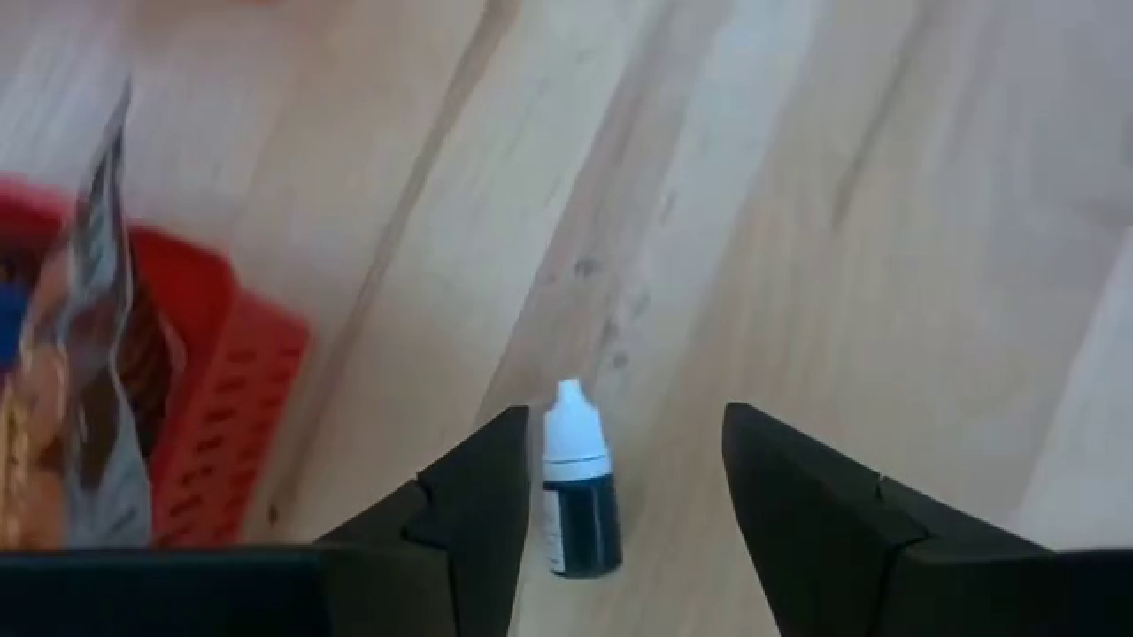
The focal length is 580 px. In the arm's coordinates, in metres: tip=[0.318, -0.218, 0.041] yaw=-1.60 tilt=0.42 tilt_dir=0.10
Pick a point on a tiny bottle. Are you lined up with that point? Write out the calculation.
Tiny bottle: pixel (579, 496)
Where the gripper would land: (619, 405)
Error right in the picture ≈ -0.009 m
Error up in the picture ≈ -0.020 m
Picture right, in the arm's axes = (cos(yaw), sin(yaw)) = (cos(-1.60), sin(-1.60)) = (-0.029, -1.000)
Picture up, in the arm's axes = (-sin(yaw), cos(yaw)) = (1.000, -0.029)
Move = error right * picture right + error up * picture up = -0.009 * (-0.029, -1.000) + (-0.020) * (1.000, -0.029) = (-0.020, 0.010) m
New position = tip + move = (0.318, -0.218) + (-0.020, 0.010) = (0.298, -0.208) m
Distance to move = sqrt((-0.020)^2 + 0.010^2) = 0.022 m
Lined up (within 0.02 m)? 0.022 >= 0.02, so no
